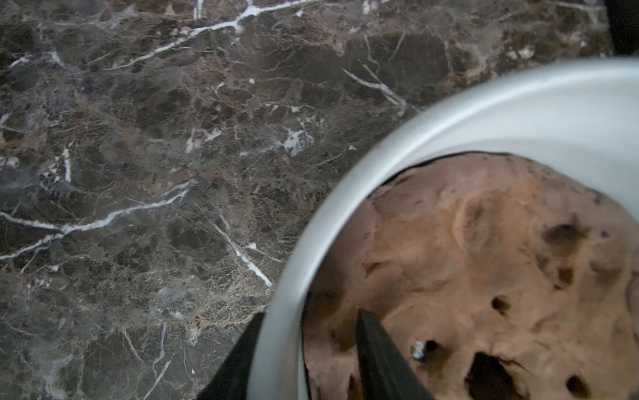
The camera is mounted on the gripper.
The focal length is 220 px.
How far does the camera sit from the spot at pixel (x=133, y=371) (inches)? 8.6
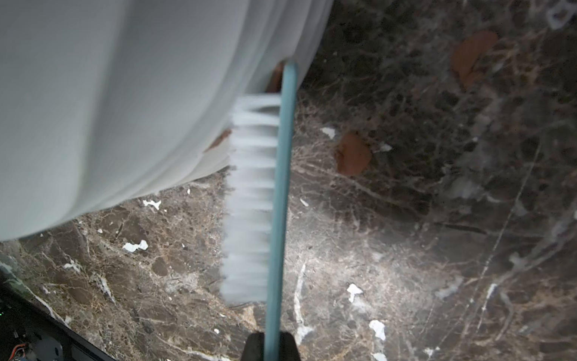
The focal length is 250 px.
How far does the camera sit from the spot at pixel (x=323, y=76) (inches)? 5.5
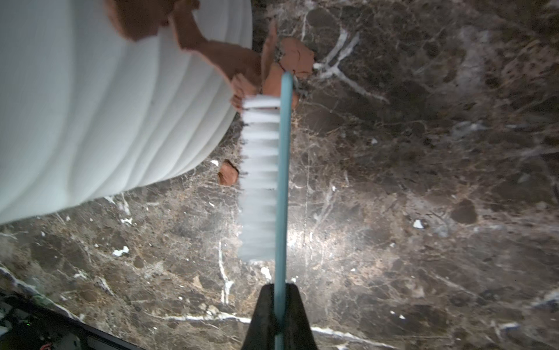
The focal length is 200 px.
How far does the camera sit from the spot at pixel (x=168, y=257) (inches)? 8.9
